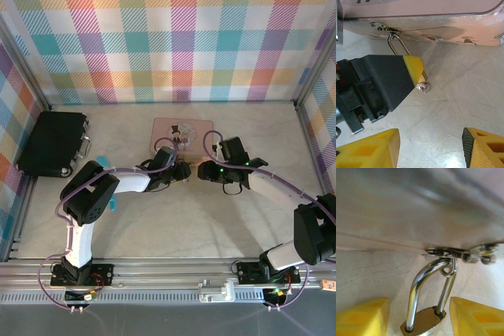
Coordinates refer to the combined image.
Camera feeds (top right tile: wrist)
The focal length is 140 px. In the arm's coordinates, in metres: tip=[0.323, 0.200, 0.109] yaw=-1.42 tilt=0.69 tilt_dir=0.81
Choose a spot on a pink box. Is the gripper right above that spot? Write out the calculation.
Pink box: at (459, 23)
Where the gripper would land: (464, 114)
Error right in the picture ~ 0.017 m, after correcting for the viewing angle (in raw pixels, the point is left of the landing spot)
Error up in the picture ~ 0.082 m
Picture right, in the arm's axes = (cos(yaw), sin(yaw)) = (cos(-1.42), sin(-1.42)) = (0.150, -0.989)
Picture up, in the arm's axes = (-sin(yaw), cos(yaw)) = (0.989, 0.150)
Move = error right * picture right + error up * picture up = 0.017 * (0.150, -0.989) + 0.082 * (0.989, 0.150) = (0.084, -0.005) m
New position = tip + move = (0.323, 0.200) + (0.084, -0.005) = (0.407, 0.195) m
Length of the move = sqrt(0.084**2 + (-0.005)**2) = 0.084 m
Lined up (within 0.02 m)? 0.084 >= 0.02, so no
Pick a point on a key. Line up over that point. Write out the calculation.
Key: at (422, 86)
Where the gripper would land: (464, 114)
Error right in the picture ~ -0.062 m
Error up in the picture ~ 0.039 m
Picture right, in the arm's axes = (cos(yaw), sin(yaw)) = (cos(-1.42), sin(-1.42)) = (0.150, -0.989)
Picture up, in the arm's axes = (-sin(yaw), cos(yaw)) = (0.989, 0.150)
Move = error right * picture right + error up * picture up = -0.062 * (0.150, -0.989) + 0.039 * (0.989, 0.150) = (0.029, 0.067) m
New position = tip + move = (0.323, 0.200) + (0.029, 0.067) = (0.352, 0.267) m
Length of the move = sqrt(0.029**2 + 0.067**2) = 0.073 m
Lined up to begin with (within 0.02 m)? 0.073 >= 0.02, so no
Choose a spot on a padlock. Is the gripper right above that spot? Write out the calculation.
Padlock: at (425, 76)
Where the gripper would land: (464, 114)
Error right in the picture ~ -0.054 m
Error up in the picture ~ 0.053 m
Picture right, in the arm's axes = (cos(yaw), sin(yaw)) = (cos(-1.42), sin(-1.42)) = (0.150, -0.989)
Picture up, in the arm's axes = (-sin(yaw), cos(yaw)) = (0.989, 0.150)
Move = error right * picture right + error up * picture up = -0.054 * (0.150, -0.989) + 0.053 * (0.989, 0.150) = (0.044, 0.061) m
New position = tip + move = (0.323, 0.200) + (0.044, 0.061) = (0.367, 0.261) m
Length of the move = sqrt(0.044**2 + 0.061**2) = 0.075 m
Lined up (within 0.02 m)? 0.075 >= 0.02, so no
